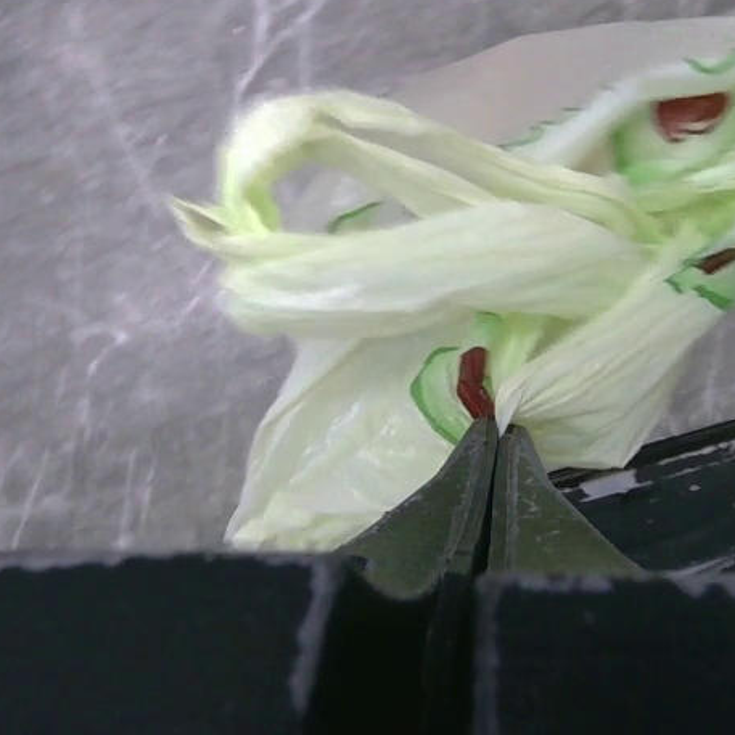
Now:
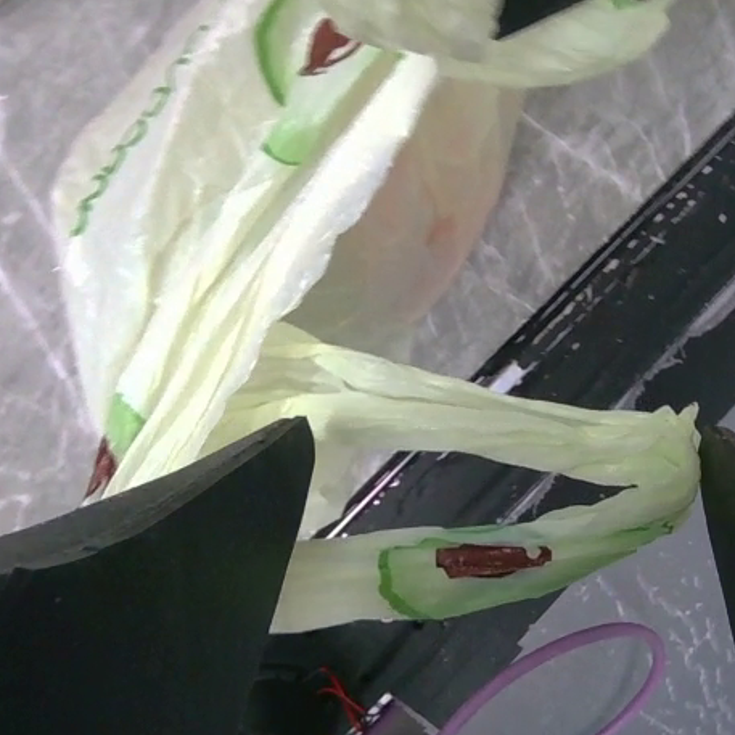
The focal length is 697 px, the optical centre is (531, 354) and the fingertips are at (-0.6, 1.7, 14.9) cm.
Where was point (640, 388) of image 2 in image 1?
[730, 562]
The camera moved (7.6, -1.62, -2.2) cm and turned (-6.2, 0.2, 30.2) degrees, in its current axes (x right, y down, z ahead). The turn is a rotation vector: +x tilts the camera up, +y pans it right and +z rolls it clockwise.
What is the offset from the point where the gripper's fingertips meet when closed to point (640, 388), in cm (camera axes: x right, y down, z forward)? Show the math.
In image 1: (730, 562)
Lens distortion: small
With the camera's turn undone = (730, 562) rotated by (6.2, -0.2, -30.2) degrees = (781, 361)
Disparity in x = 781 − 640 = 141 px
Pixels from centre = 781 − 531 = 250 px
Depth = (focal length × move right − pixels from centre × move ahead) ÷ disparity = (697 × 7.6 − 250 × (-2.2)) ÷ 141 = (5297.2 − (-550)) ÷ 141 = 5847.2 ÷ 141 = 41.5 cm
Right of the camera = (x − centre x) × depth ÷ focal length = (640 − 531) × 41.5 ÷ 697 = 6.5 cm
Down from the camera = (y − centre y) × depth ÷ focal length = (388 − 354) × 41.5 ÷ 697 = 2.0 cm
Offset = (right, down, depth) − fingertips = (6.5, 2.0, 41.5) − (-0.6, 1.7, 14.9) = (7.1, 0.3, 26.6) cm
Between the fingers? no
